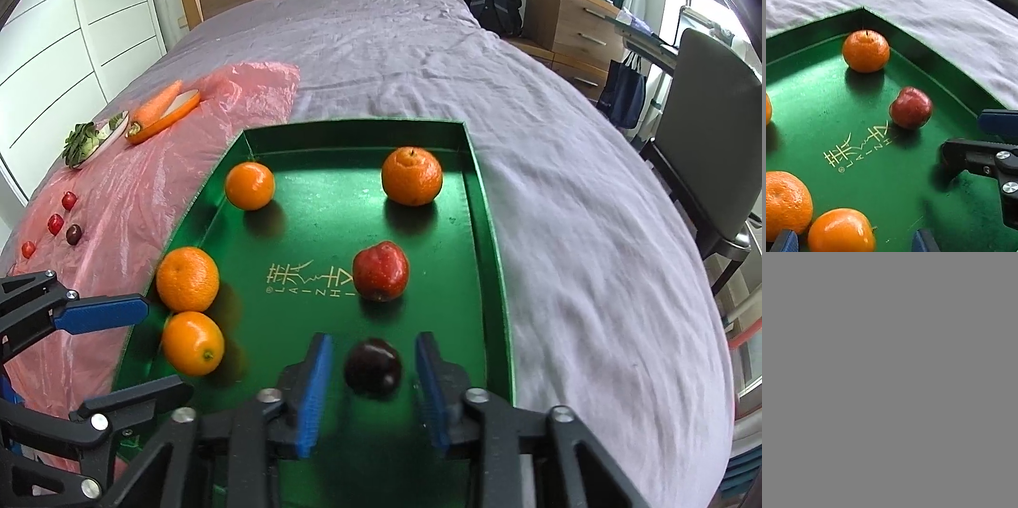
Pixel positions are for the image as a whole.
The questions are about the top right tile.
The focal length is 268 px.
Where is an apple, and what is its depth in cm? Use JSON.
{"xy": [911, 108], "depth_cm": 19.8}
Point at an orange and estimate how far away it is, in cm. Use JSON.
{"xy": [841, 240], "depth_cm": 14.0}
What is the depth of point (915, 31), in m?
0.292
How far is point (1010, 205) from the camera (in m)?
0.092
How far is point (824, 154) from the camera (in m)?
0.204
